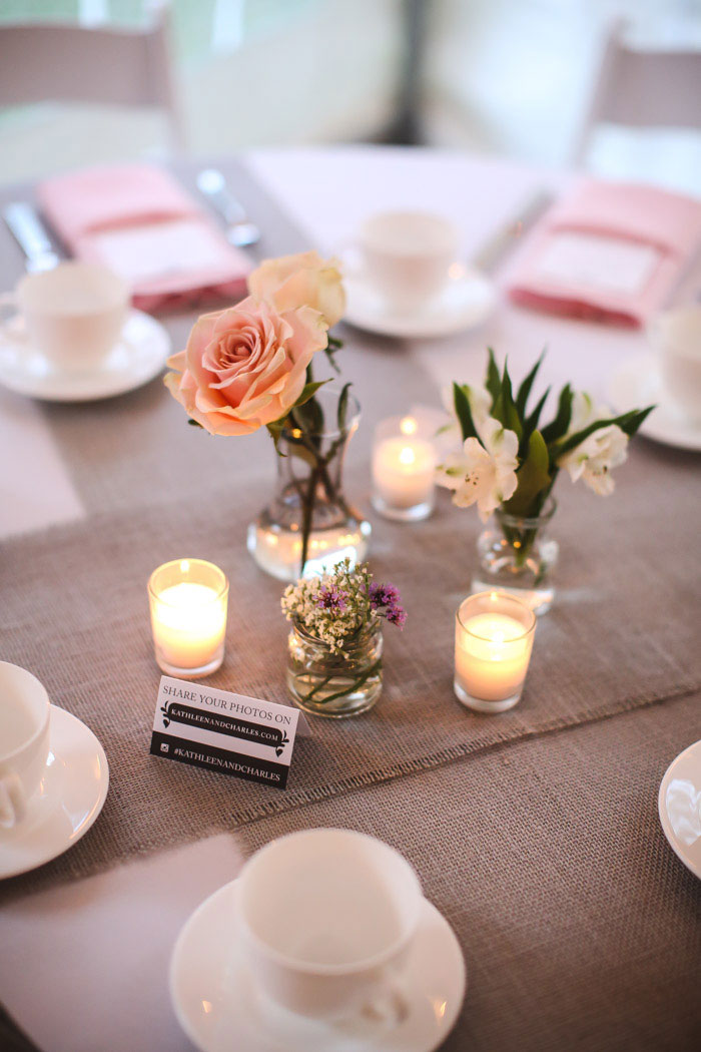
Query: What's the span of the small glass vase located at (310, 501) along its longest direction? Reply in plain English.
Result: A ruler laid along the small glass vase located at (310, 501) would read about 14.5 cm.
Query: Judging from the image, how far is the white saucer located at (430, 316) from the glass jar with flowers located at (288, 403)? Reply in plain English.
Result: Straight-line distance, the white saucer located at (430, 316) to the glass jar with flowers located at (288, 403): 49.4 cm.
Query: Length of the white saucer located at (430, 316)? Reply in plain English.
Result: A ruler laid along the white saucer located at (430, 316) would read about 14.5 cm.
Query: how big is the glass jar with flowers located at (288, 403) lengthwise
Reply in plain English.
Result: The longest measurement of the glass jar with flowers located at (288, 403) is around 20.1 cm.
Query: How long do you think the pink cloth napkin located at (145, 233) is? Reply in plain English.
Result: Along its longest axis, the pink cloth napkin located at (145, 233) measures 22.6 cm.
Query: Tell me the width of the glass jar with flowers located at (288, 403) in the real world. Reply in plain English.
Result: In reality, the glass jar with flowers located at (288, 403) is 10.7 cm wide.
Query: width check, the white teacup located at (329, 924) vs 6.9 cm: is it wider
Answer yes or no.
Result: yes
Query: What is the longest measurement of the printed sign card? Reply in plain English.
Result: The object referred to as the printed sign card is roughly 8.9 cm long.
